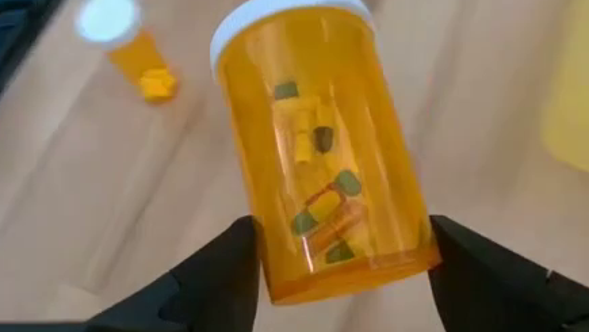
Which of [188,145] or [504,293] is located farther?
[188,145]

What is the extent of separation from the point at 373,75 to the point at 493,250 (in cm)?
4.7

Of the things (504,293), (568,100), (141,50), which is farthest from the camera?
(568,100)

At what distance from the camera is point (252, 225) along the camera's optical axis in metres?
0.100

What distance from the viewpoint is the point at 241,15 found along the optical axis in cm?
10.4

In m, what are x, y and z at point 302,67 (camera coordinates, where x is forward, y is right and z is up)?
(0.100, 0.002, 0.023)

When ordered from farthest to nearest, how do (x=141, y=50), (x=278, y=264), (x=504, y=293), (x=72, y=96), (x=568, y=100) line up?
(x=72, y=96), (x=568, y=100), (x=141, y=50), (x=278, y=264), (x=504, y=293)

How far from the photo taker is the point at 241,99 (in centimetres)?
10.4

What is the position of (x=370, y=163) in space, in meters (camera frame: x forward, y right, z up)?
(0.096, 0.017, 0.001)

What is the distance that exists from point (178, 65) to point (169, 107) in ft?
0.087

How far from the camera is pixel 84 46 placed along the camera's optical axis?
0.257m

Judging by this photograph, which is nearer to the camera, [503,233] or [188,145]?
[503,233]

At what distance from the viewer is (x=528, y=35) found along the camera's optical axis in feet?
0.782

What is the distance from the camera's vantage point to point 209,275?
0.073 m

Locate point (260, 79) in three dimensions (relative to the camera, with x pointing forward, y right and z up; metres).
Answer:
(0.102, -0.008, 0.020)

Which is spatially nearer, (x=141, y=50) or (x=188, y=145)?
(x=141, y=50)

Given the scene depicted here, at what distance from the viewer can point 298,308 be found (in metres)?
0.201

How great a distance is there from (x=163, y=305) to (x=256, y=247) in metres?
0.036

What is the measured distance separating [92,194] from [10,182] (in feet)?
0.156

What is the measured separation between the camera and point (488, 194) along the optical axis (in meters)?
0.212

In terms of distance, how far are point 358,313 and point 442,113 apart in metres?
0.109

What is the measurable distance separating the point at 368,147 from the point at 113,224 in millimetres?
167

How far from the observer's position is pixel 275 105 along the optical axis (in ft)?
0.329
